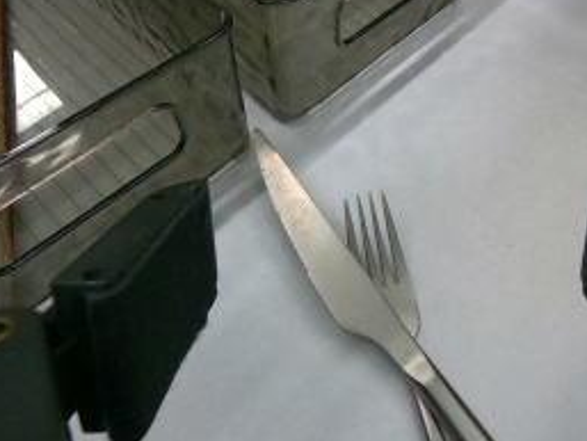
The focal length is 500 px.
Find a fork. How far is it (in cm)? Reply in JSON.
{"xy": [387, 268], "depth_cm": 21.3}
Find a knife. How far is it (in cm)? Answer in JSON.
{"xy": [352, 298], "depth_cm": 19.3}
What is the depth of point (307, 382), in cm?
18.9
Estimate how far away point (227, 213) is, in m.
0.226
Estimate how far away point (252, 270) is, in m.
0.212
